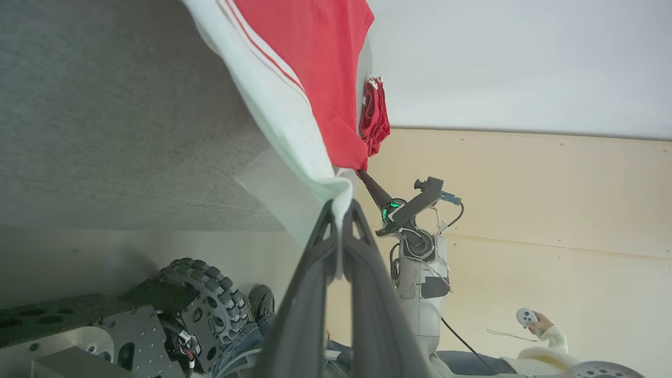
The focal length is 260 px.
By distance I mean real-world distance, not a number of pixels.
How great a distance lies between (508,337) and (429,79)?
3.599 ft

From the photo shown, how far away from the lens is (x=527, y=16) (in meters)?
0.64

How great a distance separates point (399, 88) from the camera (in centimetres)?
101.1

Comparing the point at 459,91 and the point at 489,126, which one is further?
the point at 489,126

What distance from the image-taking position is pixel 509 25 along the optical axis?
2.225 ft

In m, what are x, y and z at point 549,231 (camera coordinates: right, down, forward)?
(0.912, 0.131, 1.049)

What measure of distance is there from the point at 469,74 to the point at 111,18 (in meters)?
1.01

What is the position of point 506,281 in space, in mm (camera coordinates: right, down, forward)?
(733, 347, 1066)

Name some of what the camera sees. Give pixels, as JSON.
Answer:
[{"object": "garment", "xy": [310, 69]}, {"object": "controller", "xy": [526, 317]}]

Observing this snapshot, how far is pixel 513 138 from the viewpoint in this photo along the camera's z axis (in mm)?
1124

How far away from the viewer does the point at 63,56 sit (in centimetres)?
11.7

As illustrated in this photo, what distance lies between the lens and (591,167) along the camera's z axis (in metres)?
1.03

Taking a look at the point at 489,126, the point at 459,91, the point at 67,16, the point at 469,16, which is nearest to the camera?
the point at 67,16

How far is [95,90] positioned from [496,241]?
129.6 centimetres

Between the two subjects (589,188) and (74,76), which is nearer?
(74,76)

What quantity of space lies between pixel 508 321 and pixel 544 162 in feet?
2.31

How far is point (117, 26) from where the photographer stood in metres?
0.13

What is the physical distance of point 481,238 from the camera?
110.9 centimetres
